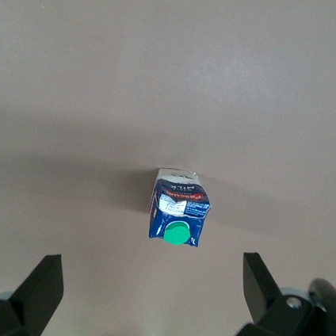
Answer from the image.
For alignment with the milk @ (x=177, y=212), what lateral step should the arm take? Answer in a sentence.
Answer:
With respect to the gripper tips, the lateral displacement of the milk @ (x=177, y=212) is 1.9 cm right.
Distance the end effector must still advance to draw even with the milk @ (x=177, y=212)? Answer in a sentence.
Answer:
The axial distance from the jaws to the milk @ (x=177, y=212) is 22.4 cm.
